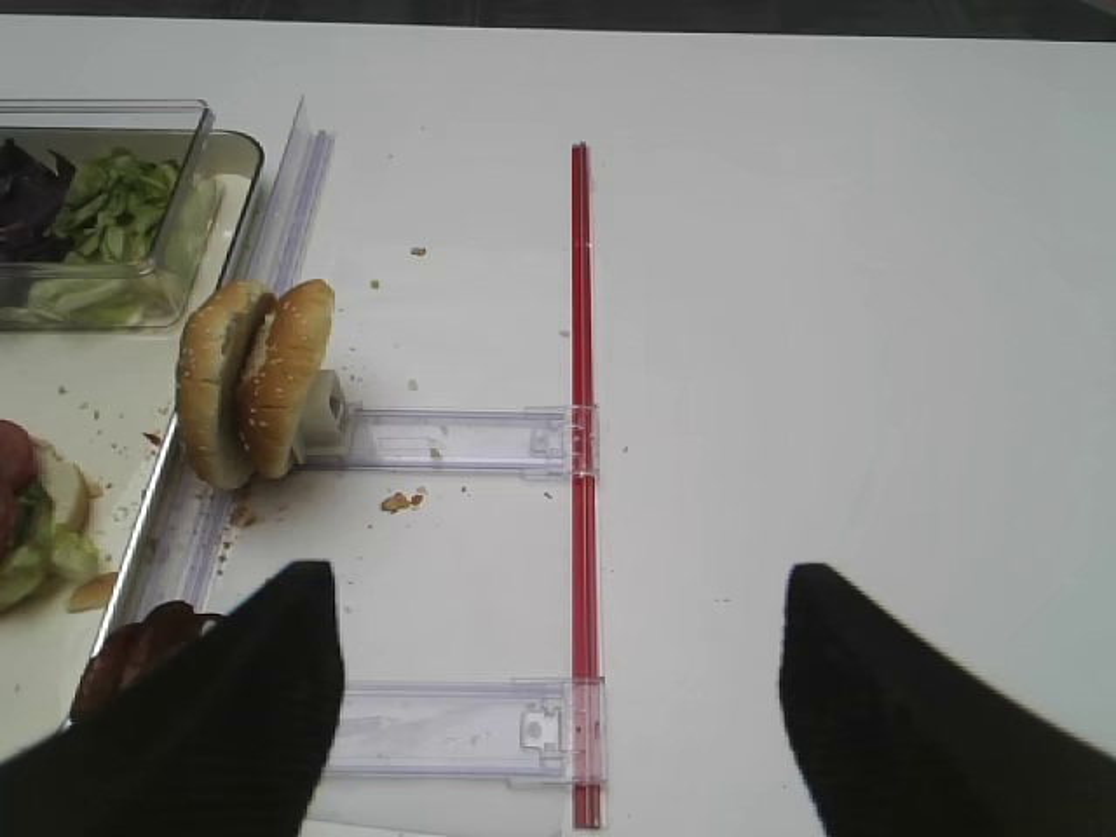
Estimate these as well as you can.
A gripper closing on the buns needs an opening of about 1 inch.
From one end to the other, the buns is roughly 3 inches.
